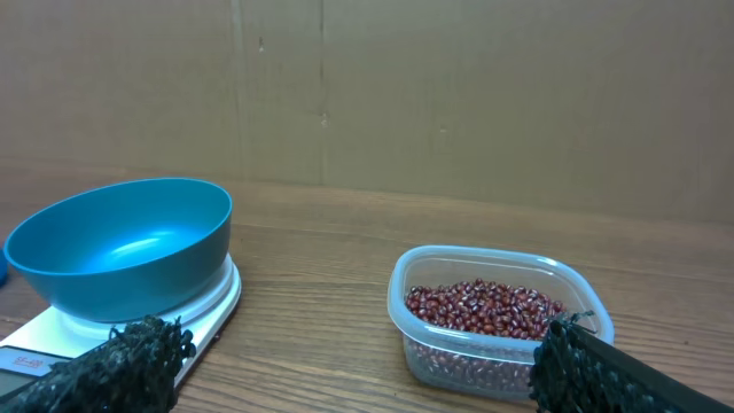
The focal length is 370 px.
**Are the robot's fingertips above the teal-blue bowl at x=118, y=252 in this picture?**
no

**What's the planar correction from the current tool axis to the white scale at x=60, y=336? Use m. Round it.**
0.25 to the left, then 0.15 down

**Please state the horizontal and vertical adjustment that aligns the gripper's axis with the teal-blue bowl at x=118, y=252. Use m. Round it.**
0.25 to the left, then 0.13 down

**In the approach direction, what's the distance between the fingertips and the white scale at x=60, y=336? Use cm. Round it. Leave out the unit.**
15

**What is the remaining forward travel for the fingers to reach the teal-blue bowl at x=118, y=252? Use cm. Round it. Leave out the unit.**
24

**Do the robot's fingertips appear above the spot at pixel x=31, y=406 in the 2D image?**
yes

